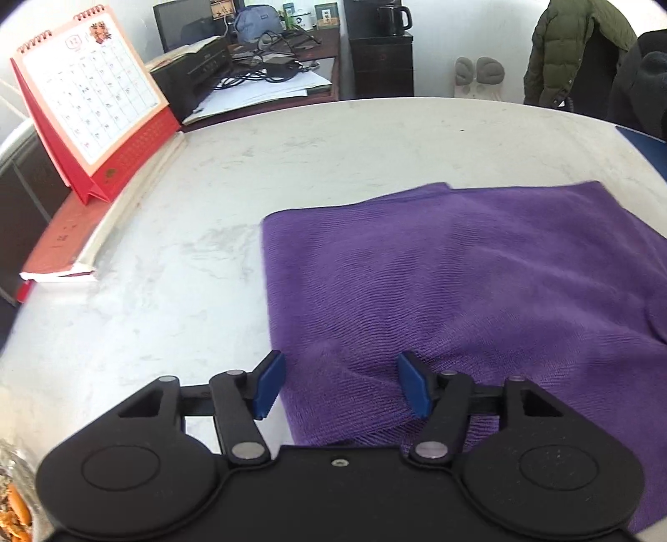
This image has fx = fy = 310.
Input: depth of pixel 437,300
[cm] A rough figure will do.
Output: 17 centimetres
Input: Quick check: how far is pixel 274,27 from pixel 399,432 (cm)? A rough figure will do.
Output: 174 centimetres
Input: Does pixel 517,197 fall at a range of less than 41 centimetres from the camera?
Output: yep
